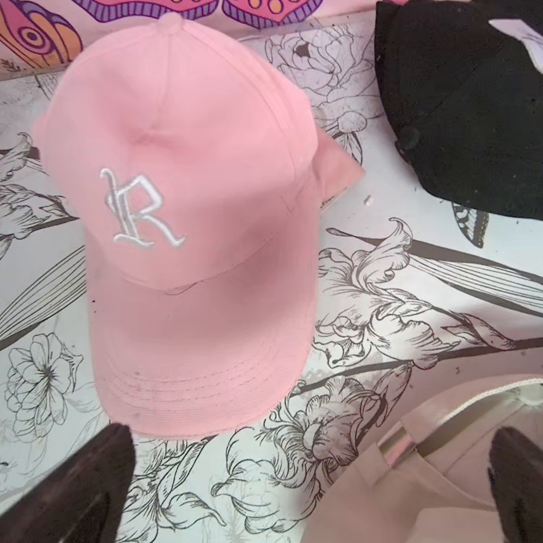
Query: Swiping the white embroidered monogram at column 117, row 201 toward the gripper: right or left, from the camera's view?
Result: right
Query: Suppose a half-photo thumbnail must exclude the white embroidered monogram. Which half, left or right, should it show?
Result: right
